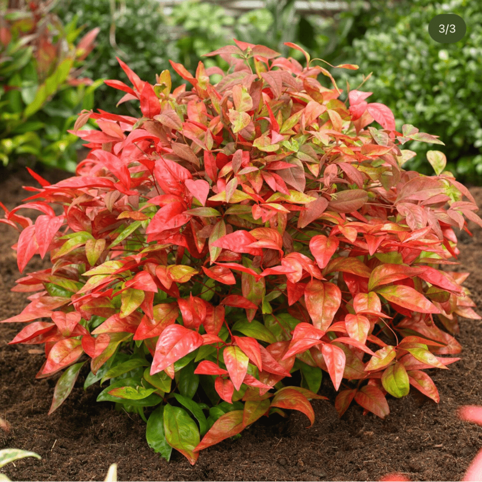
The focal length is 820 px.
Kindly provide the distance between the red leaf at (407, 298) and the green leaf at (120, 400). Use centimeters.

roughly 29.1 cm

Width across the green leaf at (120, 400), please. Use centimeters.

roughly 2.6 cm

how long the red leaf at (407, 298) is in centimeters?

roughly 5.9 cm

